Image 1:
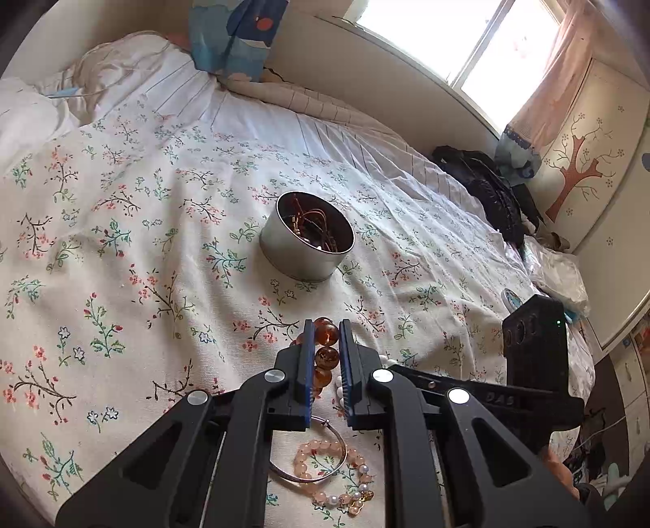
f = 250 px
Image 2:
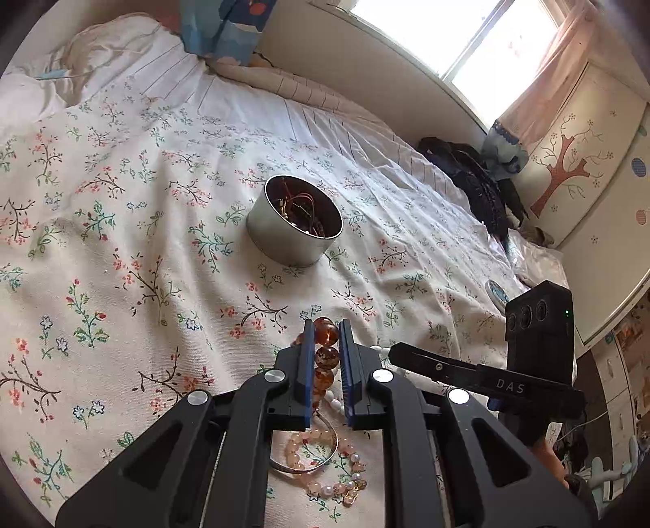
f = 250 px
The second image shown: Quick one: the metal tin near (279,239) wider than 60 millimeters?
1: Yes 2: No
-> 1
